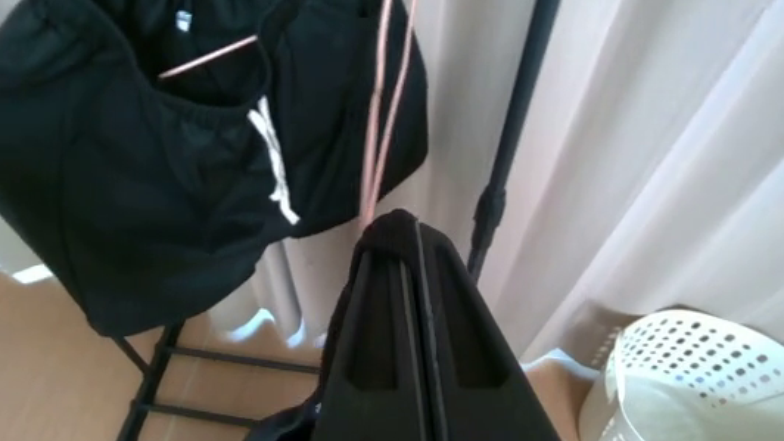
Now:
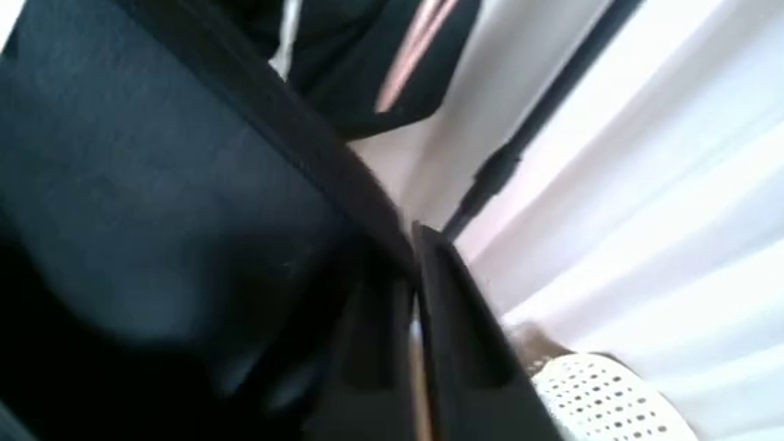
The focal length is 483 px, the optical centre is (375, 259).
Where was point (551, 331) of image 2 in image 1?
[611, 304]
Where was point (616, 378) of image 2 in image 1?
[695, 324]
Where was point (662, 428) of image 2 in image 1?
[762, 358]
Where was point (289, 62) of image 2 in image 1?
[289, 185]
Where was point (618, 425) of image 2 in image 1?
[717, 368]
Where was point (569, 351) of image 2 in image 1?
[637, 316]
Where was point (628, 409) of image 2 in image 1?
[720, 350]
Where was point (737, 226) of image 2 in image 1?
[738, 156]
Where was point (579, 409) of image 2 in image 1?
[672, 364]
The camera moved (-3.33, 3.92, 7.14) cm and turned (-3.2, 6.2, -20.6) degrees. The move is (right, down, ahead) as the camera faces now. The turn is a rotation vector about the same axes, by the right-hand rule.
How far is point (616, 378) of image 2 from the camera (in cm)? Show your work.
In image 1: (695, 324)
Lens distortion: small
Corrected for the turn = (695, 324) rotated by (3.2, -6.2, 20.6) degrees = (588, 386)
Disparity in x = 588 - 616 = -28 px
Pixels from centre = 588 - 375 = 213 px
Depth = (focal length * move right - pixels from centre * move ahead) / disparity = (483 * (-3.33) - 213 * 7.14) / (-28) = (-1608.39 - 1520.82) / (-28) = -3129.21 / (-28) = 111.8 cm
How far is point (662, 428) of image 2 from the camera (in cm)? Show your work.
In image 1: (762, 358)
Lens distortion: small
Corrected for the turn = (762, 358) rotated by (3.2, -6.2, 20.6) degrees = (630, 434)
Disparity in x = 630 - 662 = -32 px
Pixels from centre = 630 - 375 = 255 px
Depth = (focal length * move right - pixels from centre * move ahead) / disparity = (483 * (-3.33) - 255 * 7.14) / (-32) = (-1608.39 - 1820.7) / (-32) = -3429.09 / (-32) = 107.2 cm
